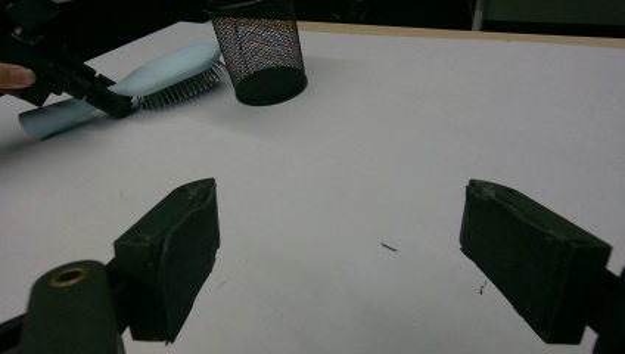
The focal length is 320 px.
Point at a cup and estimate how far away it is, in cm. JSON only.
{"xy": [254, 24], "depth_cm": 28.4}
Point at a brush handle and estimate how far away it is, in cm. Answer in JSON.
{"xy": [50, 118], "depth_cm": 34.4}
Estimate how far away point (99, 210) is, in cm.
25.1
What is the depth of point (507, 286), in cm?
8.0
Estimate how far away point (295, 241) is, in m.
0.202
